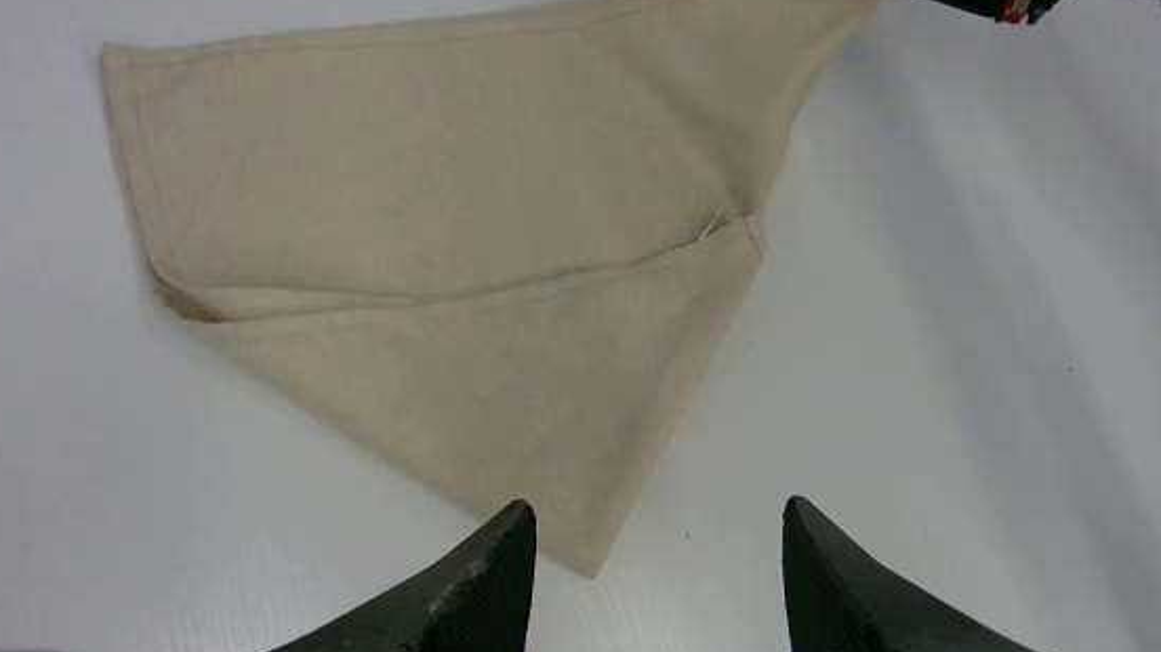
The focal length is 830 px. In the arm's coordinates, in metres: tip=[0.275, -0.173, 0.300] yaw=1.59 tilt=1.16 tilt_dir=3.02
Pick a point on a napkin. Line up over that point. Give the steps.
Napkin: at (476, 209)
Spot straight below the gripper: (475, 555)
Error right in the picture ~ -0.009 m
Error up in the picture ~ 0.185 m
Picture right, in the arm's axes = (cos(yaw), sin(yaw)) = (cos(1.59), sin(1.59)) = (-0.019, 1.000)
Picture up, in the arm's axes = (-sin(yaw), cos(yaw)) = (-1.000, -0.019)
Move = error right * picture right + error up * picture up = -0.009 * (-0.019, 1.000) + 0.185 * (-1.000, -0.019) = (-0.185, -0.013) m
New position = tip + move = (0.275, -0.173) + (-0.185, -0.013) = (0.090, -0.186) m
Distance to move = sqrt((-0.185)**2 + (-0.013)**2) = 0.185 m
Lined up before moving (within 0.02 m)? 0.185 >= 0.02, so no
